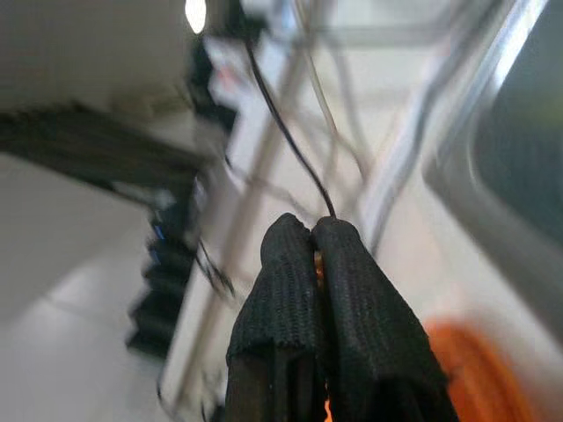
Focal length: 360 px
Q: What's the range from the camera to the spot at 377,132?
A: 0.479m
Q: Estimate the distance from the camera to the spot at 449,278.
A: 0.287m
Q: Determine whether the spot at 455,19 is located at a distance greater than 0.2m from the camera.
A: yep
